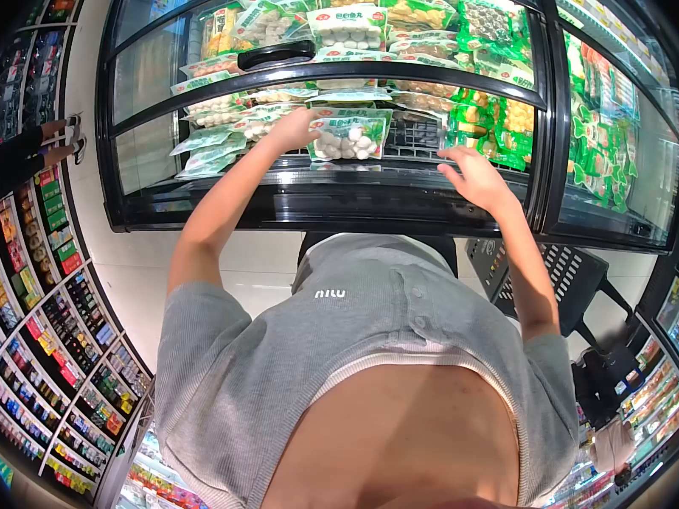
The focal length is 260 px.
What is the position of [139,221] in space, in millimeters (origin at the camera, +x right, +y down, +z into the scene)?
(-1172, -210, 1188)

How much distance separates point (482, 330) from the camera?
0.618 feet

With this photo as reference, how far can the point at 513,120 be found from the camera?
1.692ft

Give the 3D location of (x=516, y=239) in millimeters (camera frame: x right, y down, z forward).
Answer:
(244, -24, 299)

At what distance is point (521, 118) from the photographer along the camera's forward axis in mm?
513

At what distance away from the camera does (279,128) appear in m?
0.381

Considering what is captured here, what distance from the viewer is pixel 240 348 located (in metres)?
0.178

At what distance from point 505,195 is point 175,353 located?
42.1 centimetres

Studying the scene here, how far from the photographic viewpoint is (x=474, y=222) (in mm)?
393

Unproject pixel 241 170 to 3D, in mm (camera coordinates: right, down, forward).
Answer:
(-139, -120, 338)

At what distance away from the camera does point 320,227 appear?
1.687ft

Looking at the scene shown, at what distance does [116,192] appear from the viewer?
0.425 m

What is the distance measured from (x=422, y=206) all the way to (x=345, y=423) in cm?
33.8

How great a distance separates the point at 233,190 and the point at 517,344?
0.374 metres

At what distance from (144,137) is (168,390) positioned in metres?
0.865

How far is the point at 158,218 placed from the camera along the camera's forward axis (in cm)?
135.0
